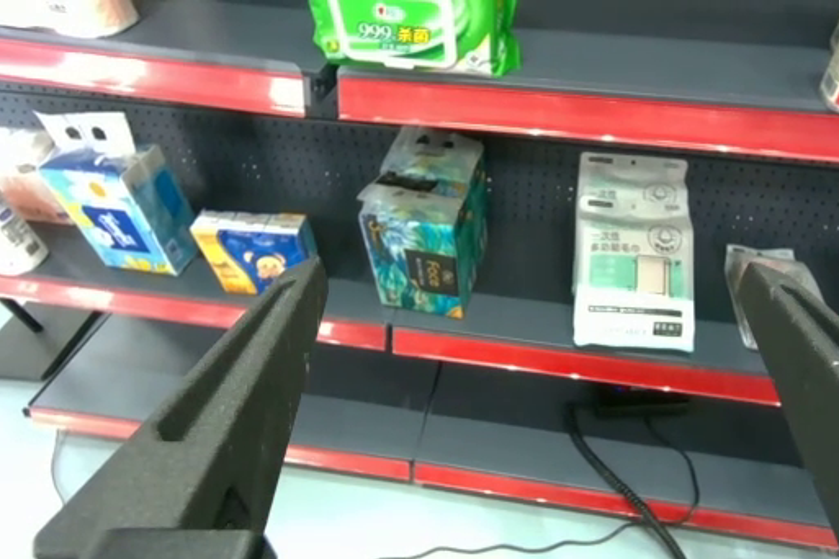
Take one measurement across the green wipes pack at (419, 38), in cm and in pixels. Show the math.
Real size: about 19.0 cm
Edge pixels: (314, 38), (512, 38)
Size in pixels = 512 - 314 = 198 px
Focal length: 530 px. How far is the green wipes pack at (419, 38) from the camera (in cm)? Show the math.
Distance = focal length * real size / size in pixels = 530 * 19.0 / 198 = 50.9 cm
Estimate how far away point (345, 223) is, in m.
0.981
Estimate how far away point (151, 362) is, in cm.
122.6
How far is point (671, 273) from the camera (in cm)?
78.2
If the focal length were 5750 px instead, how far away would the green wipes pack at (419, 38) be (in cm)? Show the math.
Distance = focal length * real size / size in pixels = 5750 * 19.0 / 198 = 551.8 cm
